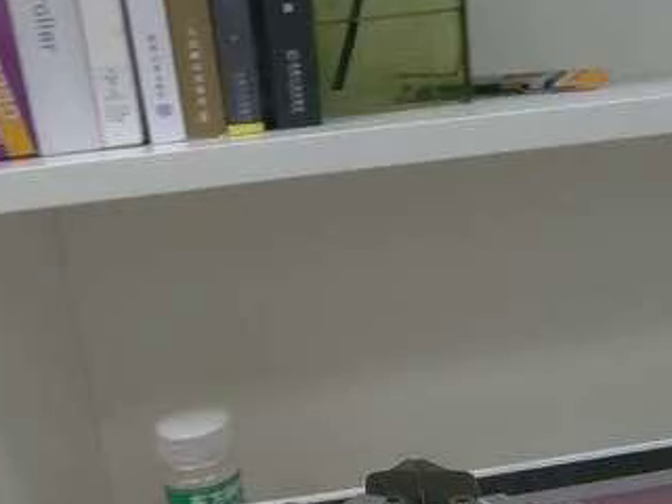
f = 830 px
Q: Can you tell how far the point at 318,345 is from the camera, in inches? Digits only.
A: 25.3
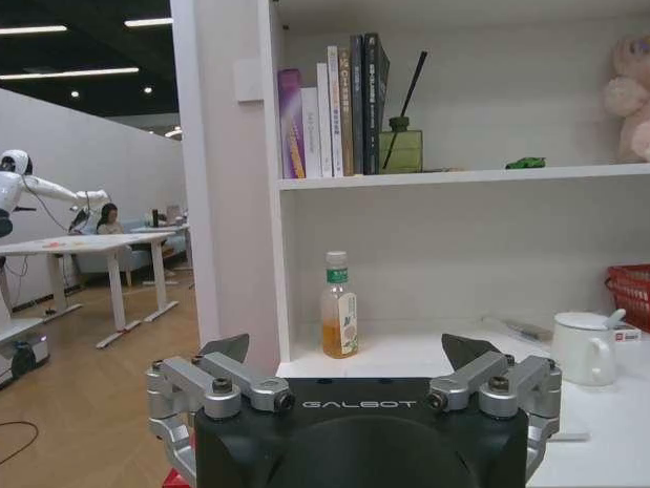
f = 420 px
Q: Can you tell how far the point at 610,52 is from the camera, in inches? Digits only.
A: 35.9
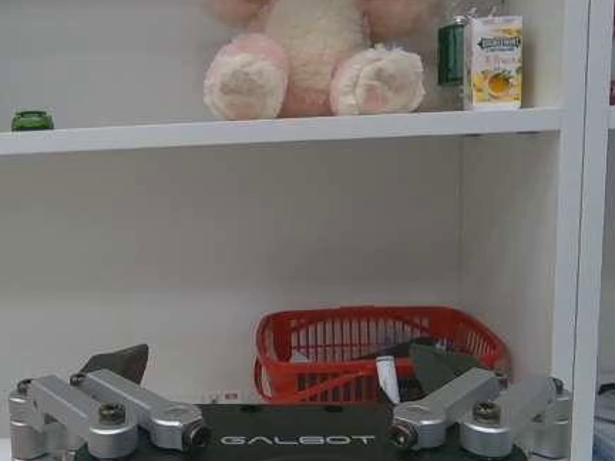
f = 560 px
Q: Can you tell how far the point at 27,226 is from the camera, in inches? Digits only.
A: 27.0
